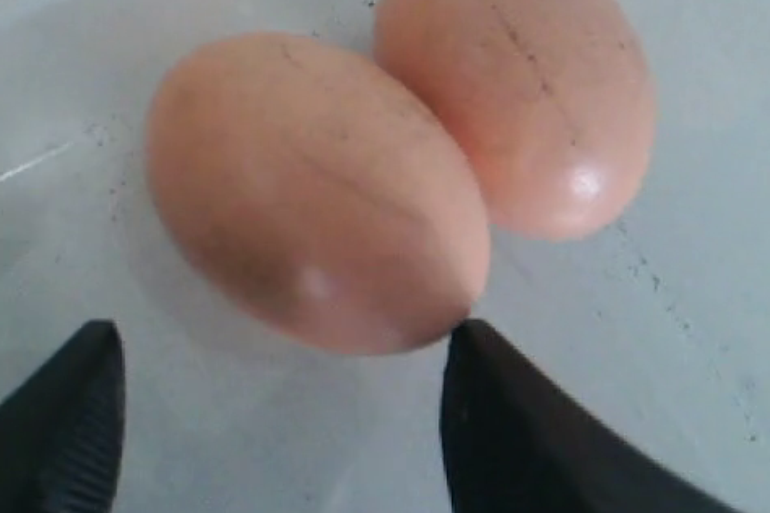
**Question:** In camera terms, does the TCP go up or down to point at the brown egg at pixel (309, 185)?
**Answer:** up

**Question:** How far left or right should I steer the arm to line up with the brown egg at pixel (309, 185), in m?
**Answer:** right: 0.004

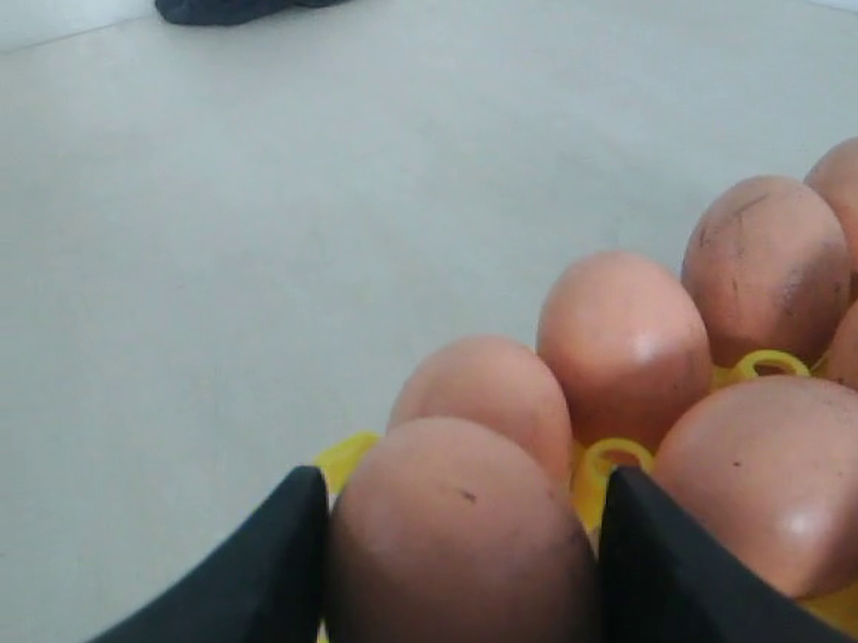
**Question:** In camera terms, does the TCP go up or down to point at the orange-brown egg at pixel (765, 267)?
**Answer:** up

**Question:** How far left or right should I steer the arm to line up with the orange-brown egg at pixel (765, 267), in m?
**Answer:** right: 0.077

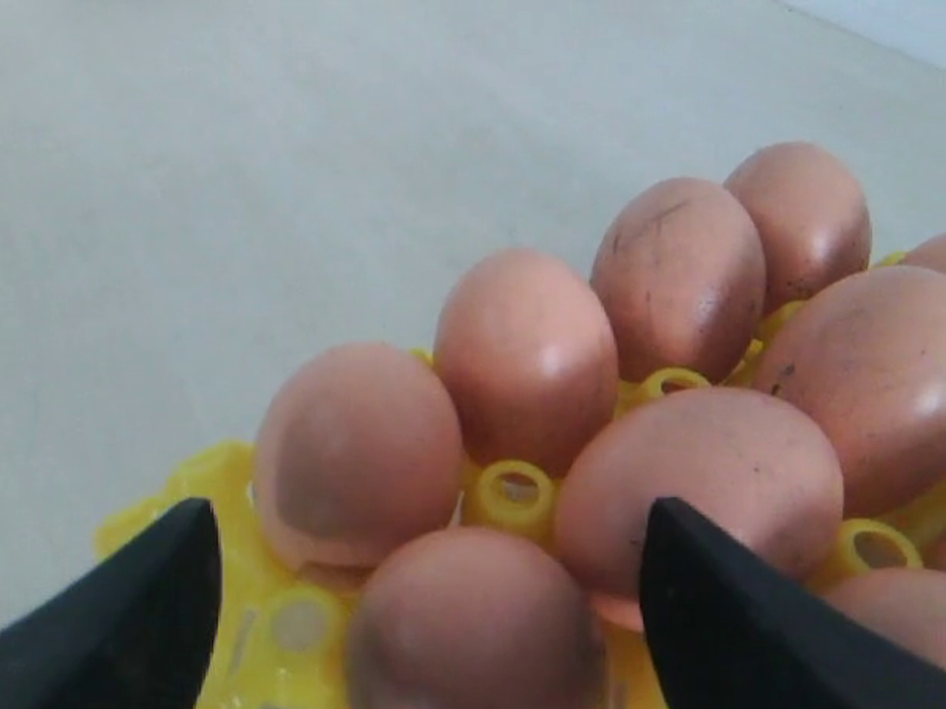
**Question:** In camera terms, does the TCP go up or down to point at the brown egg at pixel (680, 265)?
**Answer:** up

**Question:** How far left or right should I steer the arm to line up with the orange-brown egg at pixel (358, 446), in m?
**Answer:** left: 0.014

